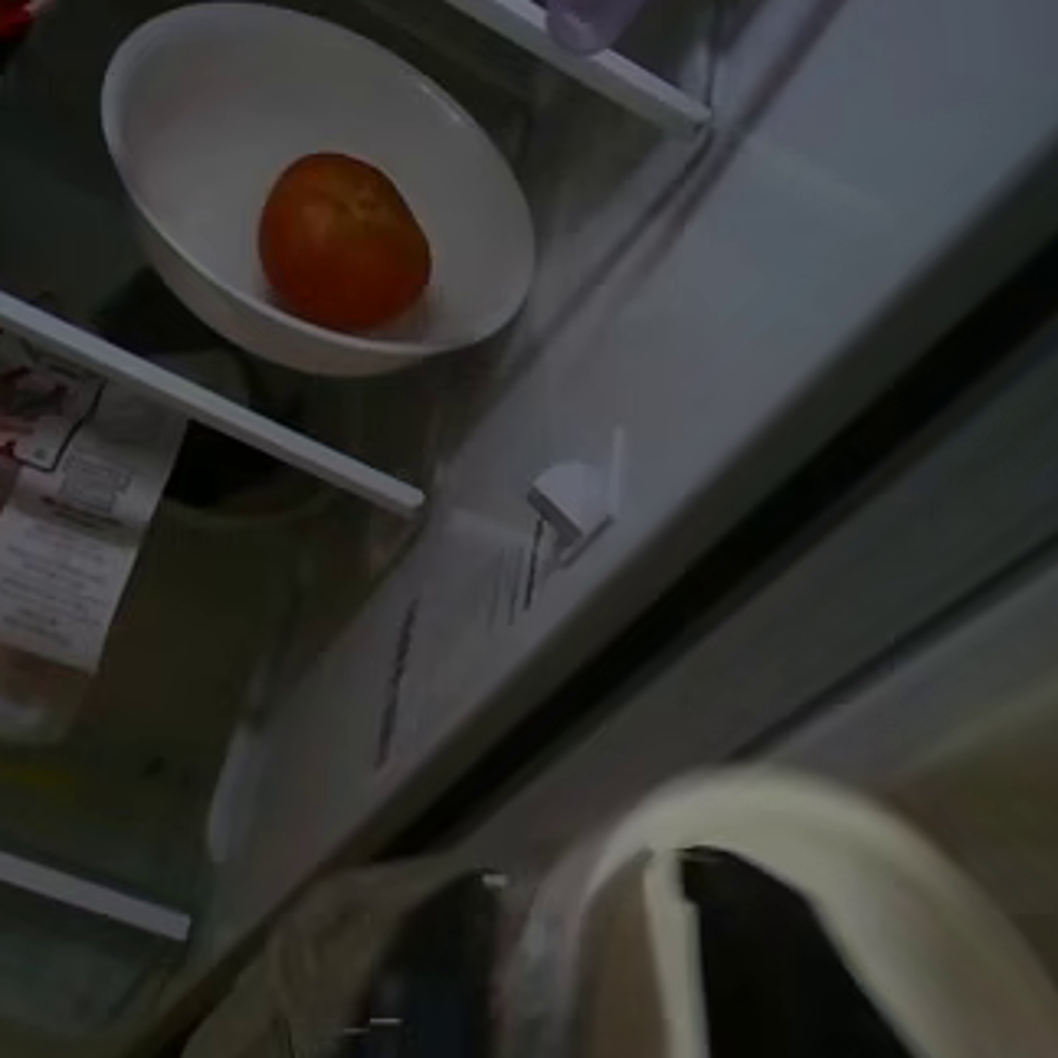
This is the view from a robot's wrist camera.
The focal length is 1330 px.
width of the white bowl located at (201, 155) in centimeters? Return JSON.
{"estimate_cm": 16.1}
What's the camera depth reading for the white bowl located at (201, 155) in centimeters? Return JSON.
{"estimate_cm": 49.8}
